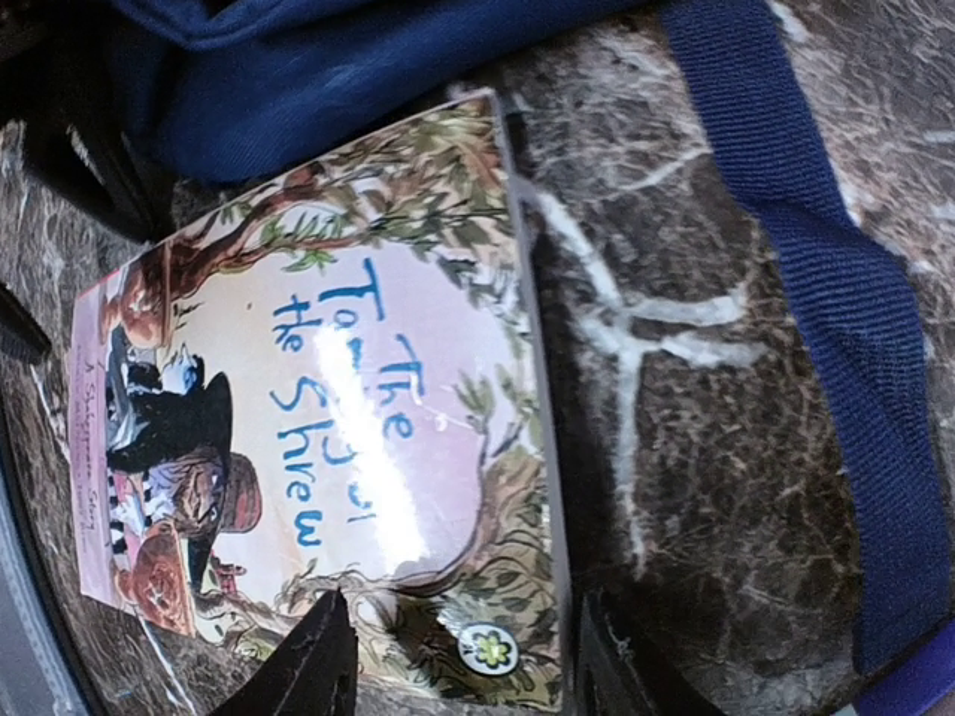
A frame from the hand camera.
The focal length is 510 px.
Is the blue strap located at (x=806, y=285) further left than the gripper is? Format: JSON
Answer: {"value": false}
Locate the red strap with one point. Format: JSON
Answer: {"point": null}
